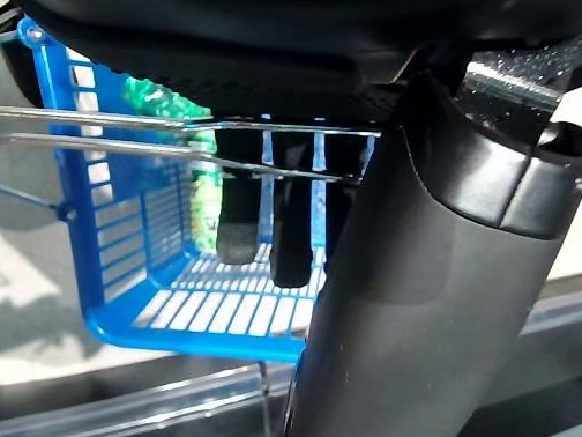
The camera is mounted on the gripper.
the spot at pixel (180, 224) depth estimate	473mm
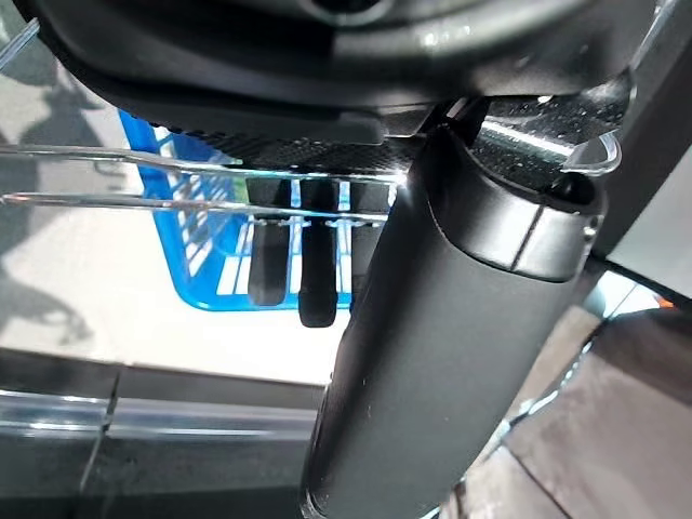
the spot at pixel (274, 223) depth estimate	172mm
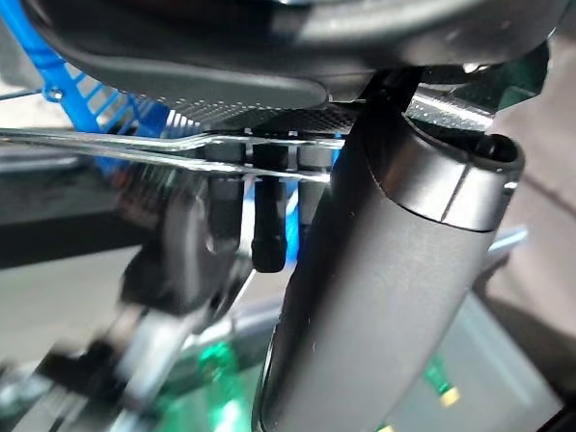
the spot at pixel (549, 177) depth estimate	865mm
